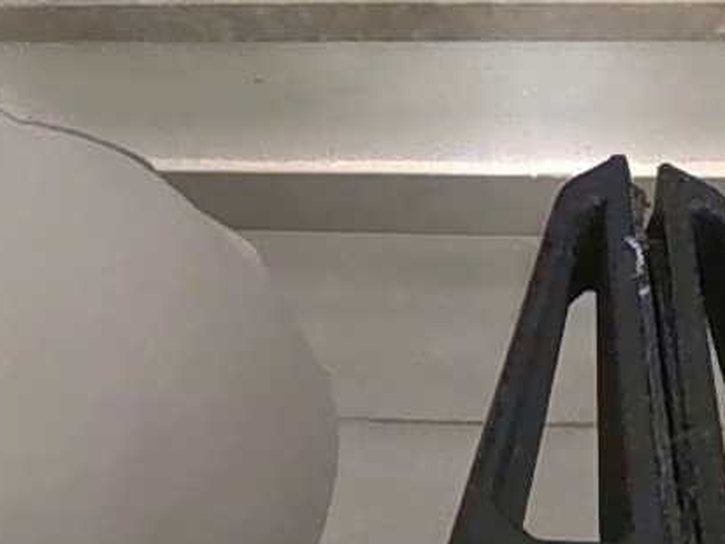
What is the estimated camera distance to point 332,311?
1108mm

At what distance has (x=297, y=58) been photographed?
1082 mm

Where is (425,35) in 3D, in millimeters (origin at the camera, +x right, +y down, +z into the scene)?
(57, -206, 995)

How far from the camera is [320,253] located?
117.0 centimetres

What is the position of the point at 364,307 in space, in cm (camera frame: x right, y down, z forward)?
(0.6, 3.2, 110.7)

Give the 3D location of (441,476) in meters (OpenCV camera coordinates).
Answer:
(0.067, 0.166, 0.947)

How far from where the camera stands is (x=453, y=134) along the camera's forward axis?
1.100 m

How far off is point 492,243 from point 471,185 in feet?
0.217

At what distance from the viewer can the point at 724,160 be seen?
1.050 metres

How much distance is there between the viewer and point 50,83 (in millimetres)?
1150

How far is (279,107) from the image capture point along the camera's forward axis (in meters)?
1.120

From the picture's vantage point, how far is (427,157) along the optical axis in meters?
1.121

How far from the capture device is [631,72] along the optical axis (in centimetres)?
101.7
